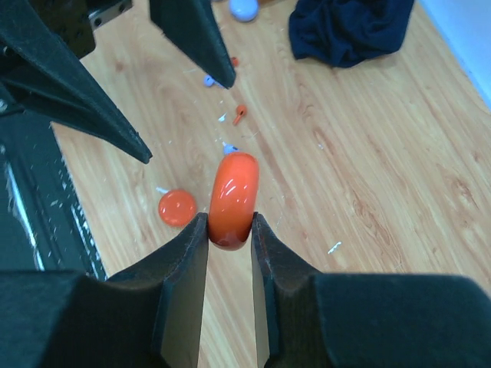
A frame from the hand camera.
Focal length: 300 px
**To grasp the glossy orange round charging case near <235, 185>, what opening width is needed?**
2.0 cm.

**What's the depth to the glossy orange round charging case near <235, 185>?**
13.1 cm.

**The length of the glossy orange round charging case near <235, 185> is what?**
4.6 cm.

